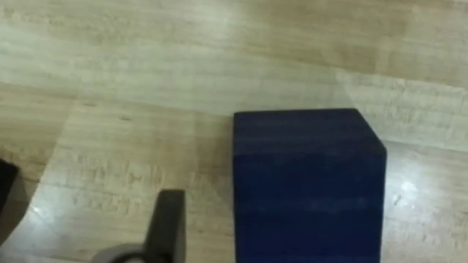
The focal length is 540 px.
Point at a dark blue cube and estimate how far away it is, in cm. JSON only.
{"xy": [308, 202], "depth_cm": 18.0}
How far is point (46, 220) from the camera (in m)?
0.24
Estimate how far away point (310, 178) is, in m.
0.18
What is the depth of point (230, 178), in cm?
23.2
